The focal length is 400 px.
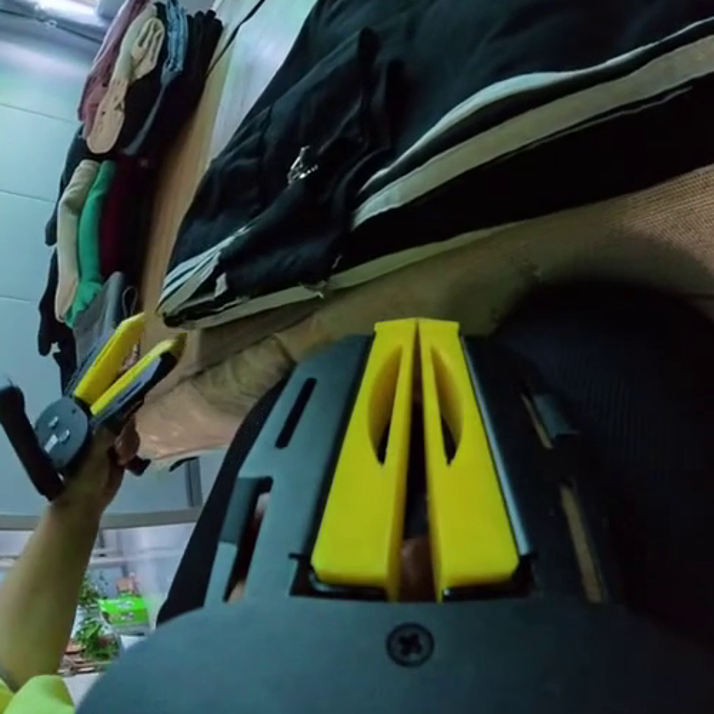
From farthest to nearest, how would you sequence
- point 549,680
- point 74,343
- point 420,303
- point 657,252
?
point 74,343 → point 420,303 → point 657,252 → point 549,680

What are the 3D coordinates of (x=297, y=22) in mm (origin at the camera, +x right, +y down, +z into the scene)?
(-122, -552, 529)

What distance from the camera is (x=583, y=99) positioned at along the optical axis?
11.4 cm

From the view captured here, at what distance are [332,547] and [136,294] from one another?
1141 millimetres

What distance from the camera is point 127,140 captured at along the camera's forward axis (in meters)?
1.065

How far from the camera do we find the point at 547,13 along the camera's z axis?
13.7 cm

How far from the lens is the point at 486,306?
0.239 metres

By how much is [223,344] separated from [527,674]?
48.4 centimetres

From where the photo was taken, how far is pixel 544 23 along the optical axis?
0.454 feet

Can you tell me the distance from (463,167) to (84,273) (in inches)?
48.54

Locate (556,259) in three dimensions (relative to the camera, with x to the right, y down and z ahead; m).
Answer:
(0.107, -0.054, 0.195)

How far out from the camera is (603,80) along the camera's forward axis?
10.6cm

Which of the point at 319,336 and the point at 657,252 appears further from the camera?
the point at 319,336

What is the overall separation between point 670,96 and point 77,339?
4.982 ft

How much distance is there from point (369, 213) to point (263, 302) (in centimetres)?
16.9

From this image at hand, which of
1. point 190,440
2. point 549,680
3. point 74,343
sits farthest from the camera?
point 74,343

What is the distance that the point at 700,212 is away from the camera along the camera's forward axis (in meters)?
0.135

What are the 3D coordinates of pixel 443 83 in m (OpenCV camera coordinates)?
(0.047, -0.165, 0.204)

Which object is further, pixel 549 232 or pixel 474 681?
pixel 549 232

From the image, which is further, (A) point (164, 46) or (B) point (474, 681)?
(A) point (164, 46)

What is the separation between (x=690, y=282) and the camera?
16.8 cm

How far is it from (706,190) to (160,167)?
141.7 centimetres

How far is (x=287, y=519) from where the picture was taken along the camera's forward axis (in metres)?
0.069
